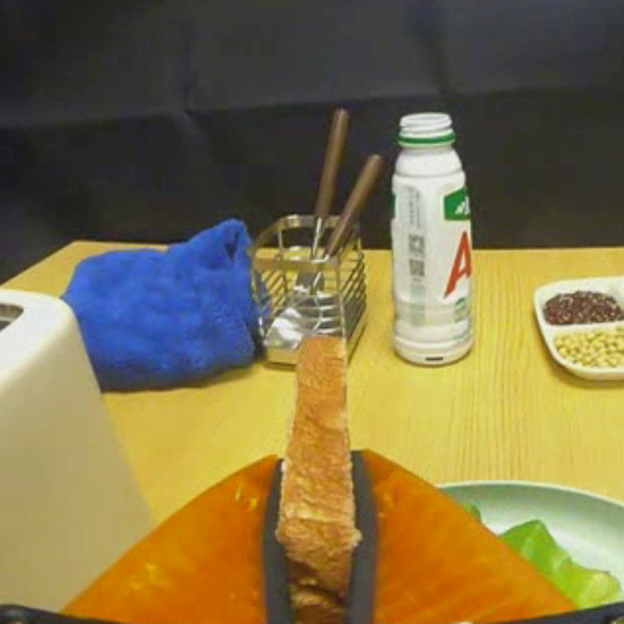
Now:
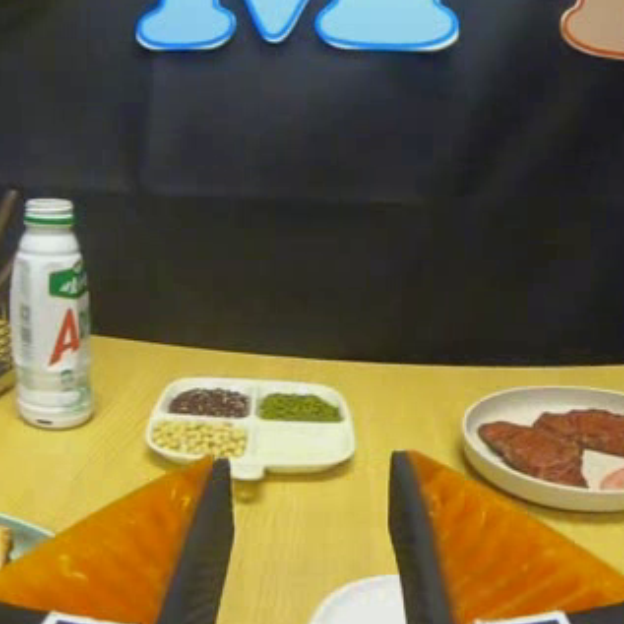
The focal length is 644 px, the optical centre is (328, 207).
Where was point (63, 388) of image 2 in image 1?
[456, 319]
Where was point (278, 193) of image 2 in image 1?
[596, 85]
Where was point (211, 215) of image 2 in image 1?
[531, 113]
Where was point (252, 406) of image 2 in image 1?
out of view
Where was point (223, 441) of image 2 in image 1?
out of view
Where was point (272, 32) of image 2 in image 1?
out of view
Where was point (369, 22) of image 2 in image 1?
out of view
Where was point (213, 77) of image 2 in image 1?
out of view
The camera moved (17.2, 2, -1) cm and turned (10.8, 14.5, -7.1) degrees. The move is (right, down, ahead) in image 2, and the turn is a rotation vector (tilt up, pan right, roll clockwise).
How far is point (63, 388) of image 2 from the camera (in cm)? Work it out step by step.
In image 1: (456, 319)
Lens distortion: too large to triangulate
Estimated depth ≈ 45.9 cm
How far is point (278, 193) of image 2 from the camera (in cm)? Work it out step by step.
In image 1: (596, 85)
Lens distortion: too large to triangulate
Estimated depth ≈ 68.2 cm
